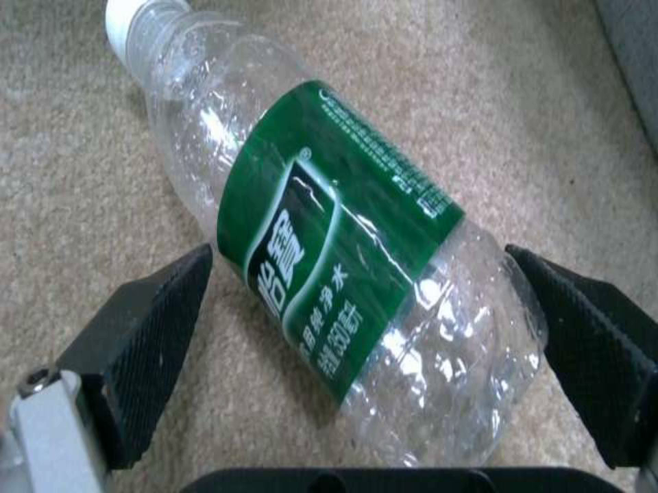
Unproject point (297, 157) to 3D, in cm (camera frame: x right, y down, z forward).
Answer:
(-0.9, -2.0, 9.9)

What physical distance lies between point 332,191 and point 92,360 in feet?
0.208

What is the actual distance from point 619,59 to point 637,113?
31 mm

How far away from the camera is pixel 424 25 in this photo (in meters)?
0.213

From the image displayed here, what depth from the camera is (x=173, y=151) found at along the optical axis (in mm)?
114

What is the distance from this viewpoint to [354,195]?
0.094 meters

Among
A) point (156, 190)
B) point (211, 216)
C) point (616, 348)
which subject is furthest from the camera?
point (156, 190)

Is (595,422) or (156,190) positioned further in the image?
(156,190)

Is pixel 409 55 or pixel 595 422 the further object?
pixel 409 55

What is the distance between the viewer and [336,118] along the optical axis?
0.105 m

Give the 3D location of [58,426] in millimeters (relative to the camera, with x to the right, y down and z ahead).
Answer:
(-49, 24, 60)

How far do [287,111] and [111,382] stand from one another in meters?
0.071

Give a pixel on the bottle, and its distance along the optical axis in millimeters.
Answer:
[329, 233], 93 millimeters

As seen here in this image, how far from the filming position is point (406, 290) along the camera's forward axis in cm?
8.6

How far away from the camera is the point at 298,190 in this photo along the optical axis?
0.320 feet

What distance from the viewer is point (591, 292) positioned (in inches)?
3.44

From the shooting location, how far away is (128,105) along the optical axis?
0.166 meters

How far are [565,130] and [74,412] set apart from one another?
0.826 ft
